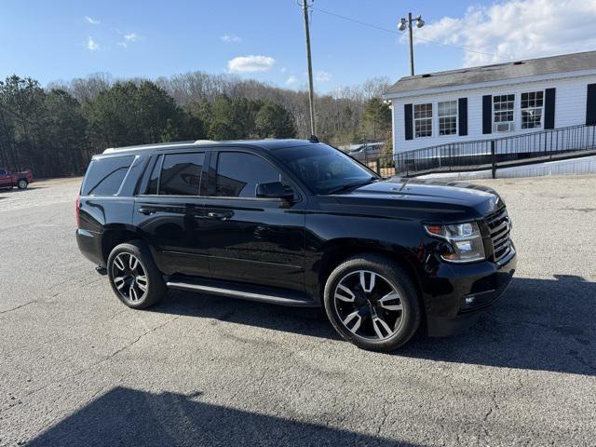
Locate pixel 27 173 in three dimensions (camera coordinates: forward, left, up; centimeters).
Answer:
(3334, 2037, 375)

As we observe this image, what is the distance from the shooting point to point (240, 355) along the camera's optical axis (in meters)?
3.92

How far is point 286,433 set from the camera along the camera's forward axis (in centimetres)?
281

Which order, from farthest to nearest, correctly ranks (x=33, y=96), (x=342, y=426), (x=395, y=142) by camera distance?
(x=33, y=96) > (x=395, y=142) > (x=342, y=426)

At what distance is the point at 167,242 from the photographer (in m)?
4.86

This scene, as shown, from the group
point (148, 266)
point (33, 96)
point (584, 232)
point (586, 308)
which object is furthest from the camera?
point (33, 96)

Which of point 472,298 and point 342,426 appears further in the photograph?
point 472,298

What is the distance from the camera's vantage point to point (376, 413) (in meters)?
2.96

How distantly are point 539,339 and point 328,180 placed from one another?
2334mm

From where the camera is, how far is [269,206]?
4.16 m

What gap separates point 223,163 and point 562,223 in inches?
250

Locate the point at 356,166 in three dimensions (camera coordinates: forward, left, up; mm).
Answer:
(5086, -668, 658)

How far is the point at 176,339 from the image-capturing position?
4.34 metres

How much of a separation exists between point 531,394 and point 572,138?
17323 millimetres

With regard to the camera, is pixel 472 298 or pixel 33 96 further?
pixel 33 96

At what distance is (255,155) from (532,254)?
4.18 m

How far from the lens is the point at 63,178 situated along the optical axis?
4656 cm

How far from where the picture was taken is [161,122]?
155 feet

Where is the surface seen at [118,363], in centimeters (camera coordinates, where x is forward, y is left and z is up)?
(394, 159, -125)

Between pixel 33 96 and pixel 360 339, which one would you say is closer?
pixel 360 339

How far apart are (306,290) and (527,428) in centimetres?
201

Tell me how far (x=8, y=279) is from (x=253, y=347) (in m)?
5.02

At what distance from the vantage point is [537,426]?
2.68 metres
